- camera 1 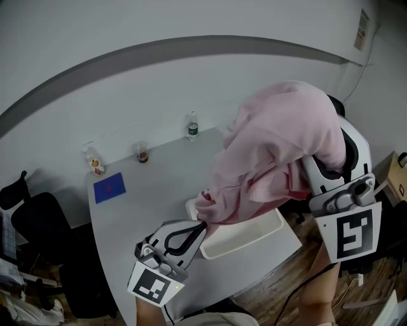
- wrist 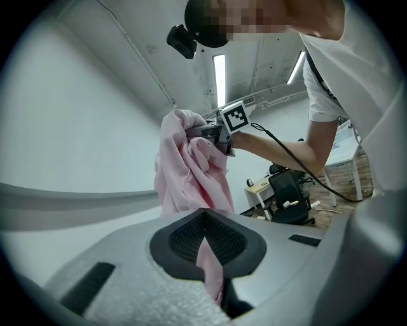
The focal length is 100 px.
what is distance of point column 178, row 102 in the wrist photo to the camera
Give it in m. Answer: 1.97
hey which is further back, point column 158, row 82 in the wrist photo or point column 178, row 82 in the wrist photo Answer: point column 178, row 82 in the wrist photo
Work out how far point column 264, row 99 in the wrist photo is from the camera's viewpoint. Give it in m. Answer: 2.58
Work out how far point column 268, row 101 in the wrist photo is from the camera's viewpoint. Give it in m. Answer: 2.66
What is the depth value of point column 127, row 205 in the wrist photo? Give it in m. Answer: 0.64
